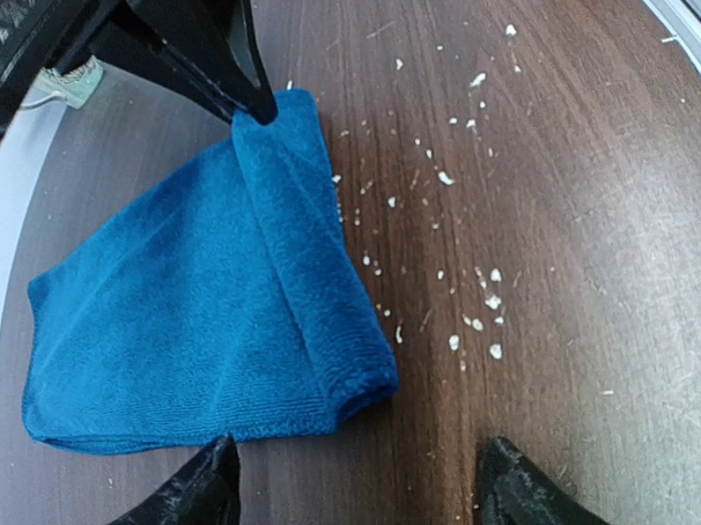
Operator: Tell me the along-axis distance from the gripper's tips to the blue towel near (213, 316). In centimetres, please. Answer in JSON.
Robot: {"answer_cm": 7.2}
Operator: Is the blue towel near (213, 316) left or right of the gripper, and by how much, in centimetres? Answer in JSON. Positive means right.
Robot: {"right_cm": -6.4}
